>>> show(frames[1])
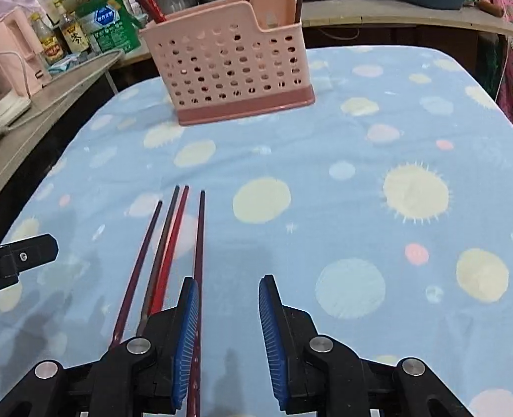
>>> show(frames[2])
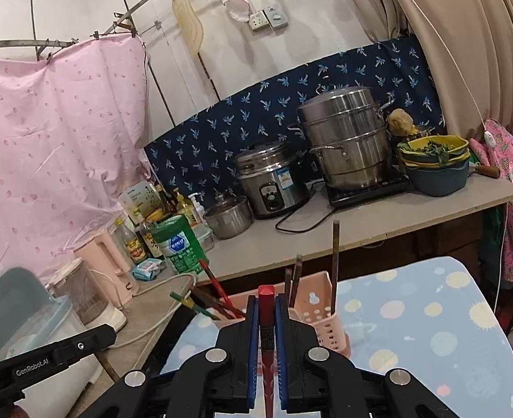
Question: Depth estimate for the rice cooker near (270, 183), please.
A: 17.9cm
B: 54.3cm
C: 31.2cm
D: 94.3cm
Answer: D

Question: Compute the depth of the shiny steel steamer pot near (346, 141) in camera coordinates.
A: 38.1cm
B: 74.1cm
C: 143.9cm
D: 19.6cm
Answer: B

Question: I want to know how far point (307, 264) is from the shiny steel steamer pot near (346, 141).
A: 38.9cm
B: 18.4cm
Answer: A

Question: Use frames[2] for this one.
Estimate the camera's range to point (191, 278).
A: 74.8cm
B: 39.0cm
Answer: A

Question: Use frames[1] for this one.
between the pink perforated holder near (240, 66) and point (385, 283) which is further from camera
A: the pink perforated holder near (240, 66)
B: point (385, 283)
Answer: A

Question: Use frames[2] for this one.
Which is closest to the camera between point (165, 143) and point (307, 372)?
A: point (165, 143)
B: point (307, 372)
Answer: B

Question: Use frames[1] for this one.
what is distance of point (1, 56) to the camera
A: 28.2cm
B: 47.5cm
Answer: B

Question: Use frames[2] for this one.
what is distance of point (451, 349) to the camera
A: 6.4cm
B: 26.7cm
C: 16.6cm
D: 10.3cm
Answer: B

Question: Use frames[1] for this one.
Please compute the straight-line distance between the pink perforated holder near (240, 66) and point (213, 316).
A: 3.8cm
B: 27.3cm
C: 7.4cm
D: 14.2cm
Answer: B

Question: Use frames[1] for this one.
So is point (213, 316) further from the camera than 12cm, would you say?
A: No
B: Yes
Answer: B

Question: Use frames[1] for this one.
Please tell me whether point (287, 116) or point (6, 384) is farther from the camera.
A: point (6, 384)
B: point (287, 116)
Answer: B

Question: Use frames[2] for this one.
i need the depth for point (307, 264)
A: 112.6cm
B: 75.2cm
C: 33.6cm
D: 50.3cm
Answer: B

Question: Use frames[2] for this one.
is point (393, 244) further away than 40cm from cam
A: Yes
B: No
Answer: A

